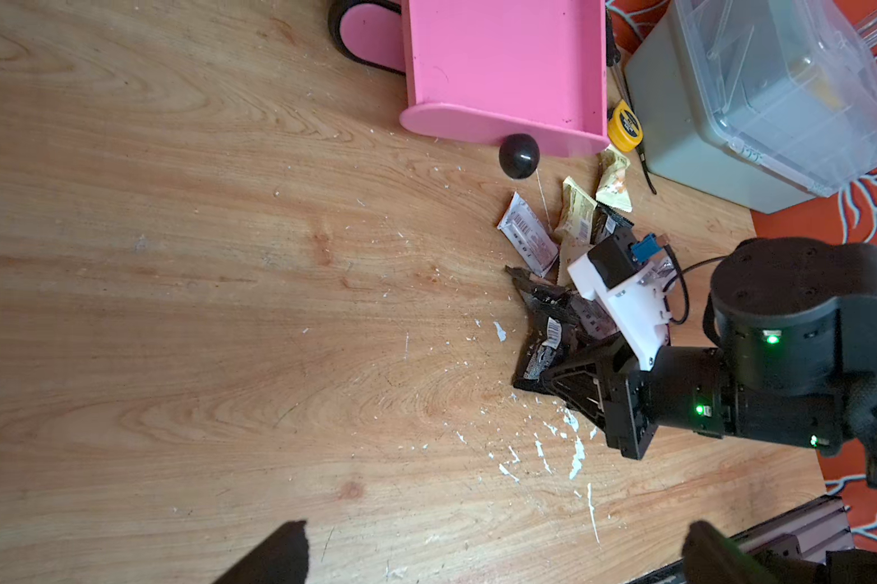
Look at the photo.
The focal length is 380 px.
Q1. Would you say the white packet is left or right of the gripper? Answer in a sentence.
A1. To line up with the white packet, the gripper must shift right.

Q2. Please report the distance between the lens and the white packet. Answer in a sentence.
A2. The photo places the white packet at a depth of 15.0 inches.

